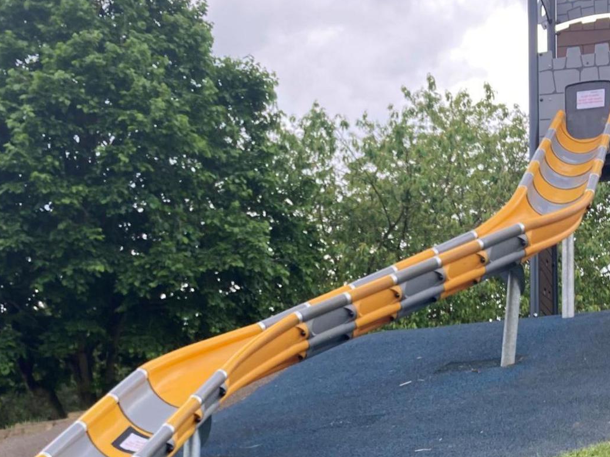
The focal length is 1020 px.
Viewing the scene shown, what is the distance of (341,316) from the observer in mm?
11290

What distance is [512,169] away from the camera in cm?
2847

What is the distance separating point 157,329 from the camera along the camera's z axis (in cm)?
1989

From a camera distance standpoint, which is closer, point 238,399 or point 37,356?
point 238,399

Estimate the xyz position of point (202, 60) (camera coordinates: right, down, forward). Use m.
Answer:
(-2.13, -3.50, 21.24)

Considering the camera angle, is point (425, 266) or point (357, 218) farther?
point (357, 218)

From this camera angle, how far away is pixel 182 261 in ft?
60.5

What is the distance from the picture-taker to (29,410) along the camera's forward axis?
2711cm

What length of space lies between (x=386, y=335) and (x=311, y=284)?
174 inches

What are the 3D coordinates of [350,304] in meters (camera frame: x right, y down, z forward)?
(0.50, 0.84, 11.31)

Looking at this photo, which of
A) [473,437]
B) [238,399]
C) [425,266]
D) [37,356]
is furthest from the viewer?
[37,356]

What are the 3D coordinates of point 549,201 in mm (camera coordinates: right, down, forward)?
(3472, -383, 14397)

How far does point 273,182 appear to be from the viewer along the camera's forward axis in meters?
20.9

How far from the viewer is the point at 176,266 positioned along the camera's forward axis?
1812cm

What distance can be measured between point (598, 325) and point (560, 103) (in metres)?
4.13

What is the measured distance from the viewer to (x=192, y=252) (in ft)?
63.3

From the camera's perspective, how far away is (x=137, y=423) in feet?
33.2

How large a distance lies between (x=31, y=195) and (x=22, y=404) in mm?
10443

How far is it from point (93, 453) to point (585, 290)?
2169 cm

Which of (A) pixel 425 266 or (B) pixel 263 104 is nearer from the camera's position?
(A) pixel 425 266

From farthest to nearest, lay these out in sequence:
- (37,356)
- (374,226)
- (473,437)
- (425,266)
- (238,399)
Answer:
(374,226)
(37,356)
(238,399)
(425,266)
(473,437)

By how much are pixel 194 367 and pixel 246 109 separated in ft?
38.3

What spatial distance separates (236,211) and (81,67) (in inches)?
155
